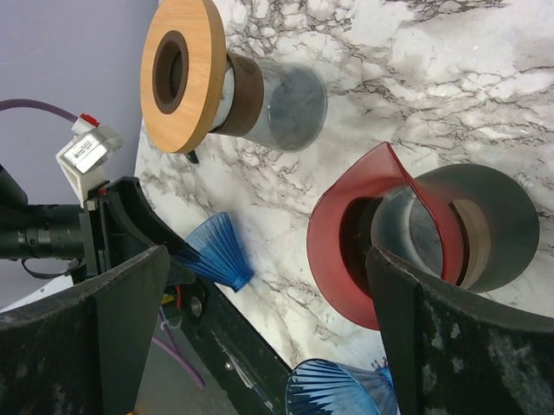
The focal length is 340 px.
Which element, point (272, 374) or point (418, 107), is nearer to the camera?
point (418, 107)

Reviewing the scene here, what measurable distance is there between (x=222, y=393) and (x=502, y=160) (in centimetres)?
46.0

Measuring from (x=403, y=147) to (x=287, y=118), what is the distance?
0.11 metres

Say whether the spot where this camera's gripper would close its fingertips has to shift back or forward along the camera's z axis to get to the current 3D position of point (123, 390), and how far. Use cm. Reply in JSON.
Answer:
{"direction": "back", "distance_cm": 4.2}

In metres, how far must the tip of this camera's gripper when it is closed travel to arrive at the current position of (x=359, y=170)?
0.06

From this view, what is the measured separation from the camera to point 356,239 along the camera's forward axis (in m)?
0.20

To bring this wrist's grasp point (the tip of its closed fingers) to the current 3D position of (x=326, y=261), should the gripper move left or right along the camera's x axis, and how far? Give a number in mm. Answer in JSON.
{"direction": "right", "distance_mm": 31}

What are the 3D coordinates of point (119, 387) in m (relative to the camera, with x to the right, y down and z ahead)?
(-0.050, 0.056, 0.105)

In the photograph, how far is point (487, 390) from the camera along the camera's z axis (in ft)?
0.21

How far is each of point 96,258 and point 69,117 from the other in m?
0.44

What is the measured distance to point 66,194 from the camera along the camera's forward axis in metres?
0.68

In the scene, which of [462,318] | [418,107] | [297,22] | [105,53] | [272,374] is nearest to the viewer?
[462,318]

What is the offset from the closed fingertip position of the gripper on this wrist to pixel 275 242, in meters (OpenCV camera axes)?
(0.001, 0.018, 0.242)

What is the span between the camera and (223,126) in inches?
11.02

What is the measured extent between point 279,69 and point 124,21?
45.6 cm

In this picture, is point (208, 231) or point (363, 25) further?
point (208, 231)

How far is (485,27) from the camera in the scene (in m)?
0.23

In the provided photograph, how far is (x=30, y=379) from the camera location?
0.223ft

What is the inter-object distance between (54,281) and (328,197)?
0.46 meters

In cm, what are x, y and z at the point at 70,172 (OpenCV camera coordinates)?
(-18.8, -3.4, 30.3)

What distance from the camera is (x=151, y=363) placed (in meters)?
0.67

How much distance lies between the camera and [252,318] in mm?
431

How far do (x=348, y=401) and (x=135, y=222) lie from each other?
0.28 metres

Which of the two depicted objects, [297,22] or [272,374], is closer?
[297,22]

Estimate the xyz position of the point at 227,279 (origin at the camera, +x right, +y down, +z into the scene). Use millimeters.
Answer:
(-64, 85, 413)

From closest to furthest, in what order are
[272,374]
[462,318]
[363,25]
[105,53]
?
[462,318] < [363,25] < [272,374] < [105,53]

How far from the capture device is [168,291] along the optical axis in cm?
55.4
